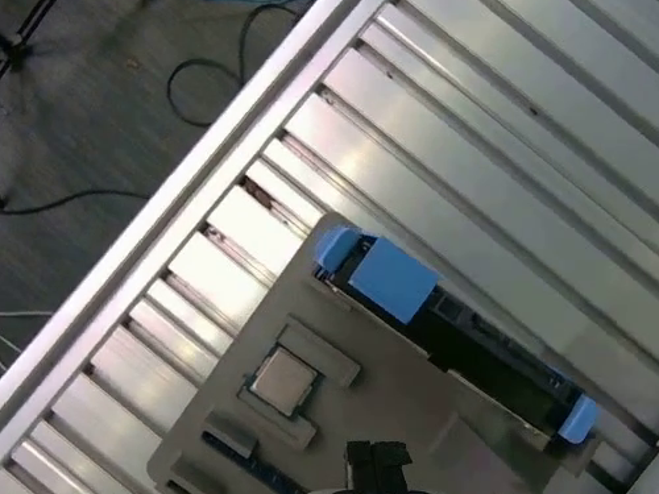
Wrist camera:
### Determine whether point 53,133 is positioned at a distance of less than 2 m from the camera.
yes

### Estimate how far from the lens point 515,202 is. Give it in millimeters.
The depth is 347 mm.

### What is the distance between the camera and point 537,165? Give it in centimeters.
The depth is 34.9 cm.

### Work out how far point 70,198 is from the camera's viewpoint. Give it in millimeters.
1202 mm or so.

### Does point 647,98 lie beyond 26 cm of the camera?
yes

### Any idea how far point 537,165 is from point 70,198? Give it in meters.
It comes to 1.123 m.

